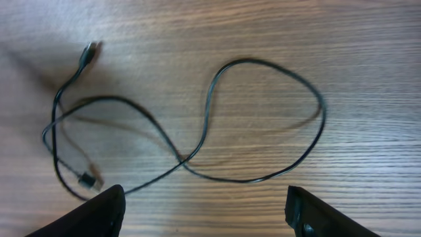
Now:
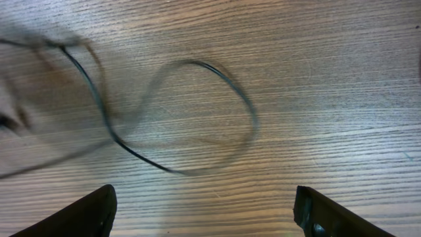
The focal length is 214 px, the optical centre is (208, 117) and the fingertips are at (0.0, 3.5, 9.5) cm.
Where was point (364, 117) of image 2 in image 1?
[389, 129]
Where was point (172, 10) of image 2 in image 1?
[206, 8]
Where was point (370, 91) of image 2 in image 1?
[399, 102]
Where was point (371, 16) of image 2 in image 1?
[408, 26]
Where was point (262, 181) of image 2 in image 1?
[277, 186]
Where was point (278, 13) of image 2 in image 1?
[313, 18]
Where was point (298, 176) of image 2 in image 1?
[315, 183]
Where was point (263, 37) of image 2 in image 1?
[295, 41]
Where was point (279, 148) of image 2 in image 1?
[298, 154]
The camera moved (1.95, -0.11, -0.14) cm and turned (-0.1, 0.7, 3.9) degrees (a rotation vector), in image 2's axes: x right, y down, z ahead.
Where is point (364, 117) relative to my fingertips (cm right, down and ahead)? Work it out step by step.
Same point in image 1: (389, 129)
Lens distortion: small
With the camera's turn undone = (389, 129) rotated by (0.1, -0.7, -3.9) degrees = (385, 116)
Parallax in x = 385 - 364 = 21 px
Pixels from centre = 385 - 208 = 177 px
Depth = (focal length · move right - pixels from centre · move ahead) / parallax = (214 · 1.95 - 177 · (-0.14)) / 21 = (417.3 - (-24.78)) / 21 = 442.08 / 21 = 21.1 cm
Right of the camera ≈ 15.6 cm
Down from the camera ≈ 0.0 cm
From the fingertips = (right, down, depth) - fingertips = (15.6, 0.0, 21.1) - (0.0, 3.5, 9.5) = (15.6, -3.5, 11.6) cm
Between the fingers? no
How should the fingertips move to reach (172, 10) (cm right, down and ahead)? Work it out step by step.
Same point in image 1: (206, 8)
Lens distortion: small
With the camera's turn undone = (206, 8) rotated by (0.1, -0.7, -3.9) degrees = (196, 8)
Parallax in x = 196 - 172 = 24 px
Pixels from centre = 196 - 208 = -12 px
Depth = (focal length · move right - pixels from centre · move ahead) / parallax = (214 · 1.95 - (-12) · (-0.14)) / 24 = (417.3 - 1.68) / 24 = 415.62 / 24 = 17.3 cm
Right of the camera ≈ -3.0 cm
Down from the camera ≈ -8.8 cm
From the fingertips = (right, down, depth) - fingertips = (-3.0, -8.8, 17.3) - (0.0, 3.5, 9.5) = (-3.0, -12.3, 7.8) cm
Between the fingers? no
